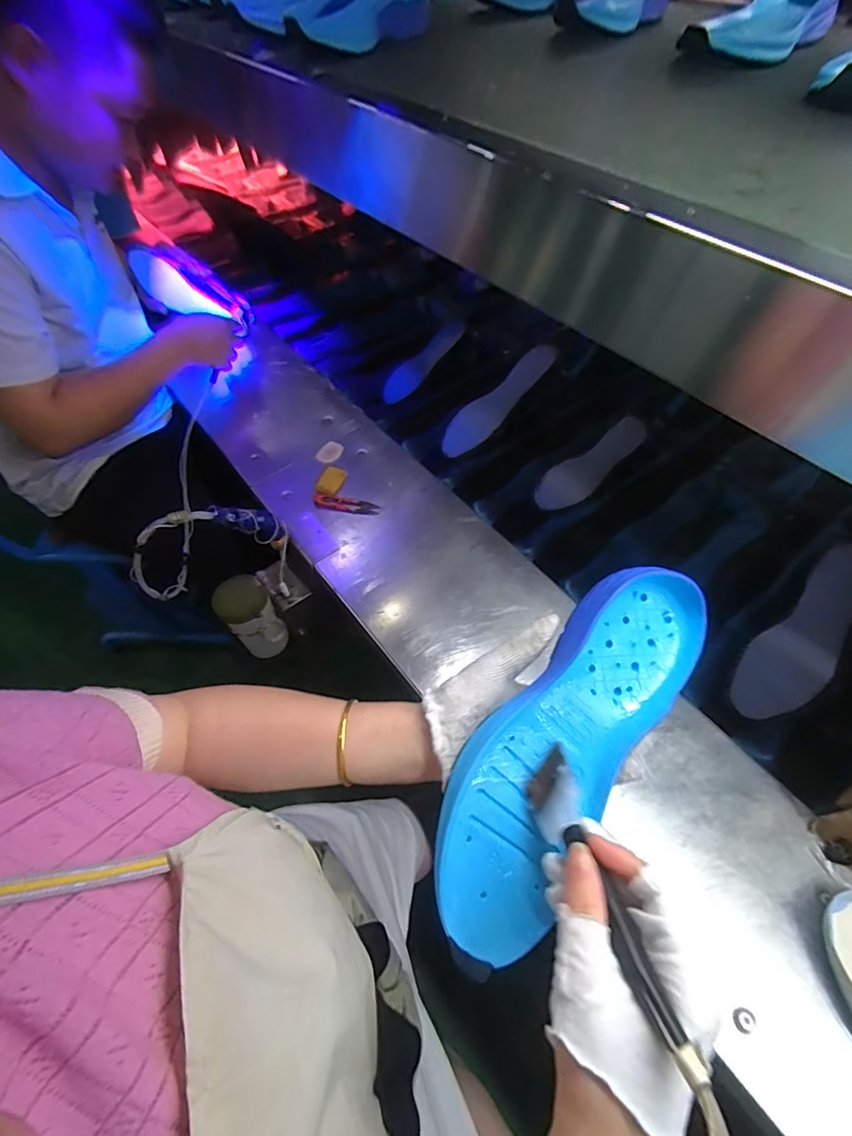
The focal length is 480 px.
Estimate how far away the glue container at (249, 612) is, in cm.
74.0
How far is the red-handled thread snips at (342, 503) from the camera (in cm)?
73.3
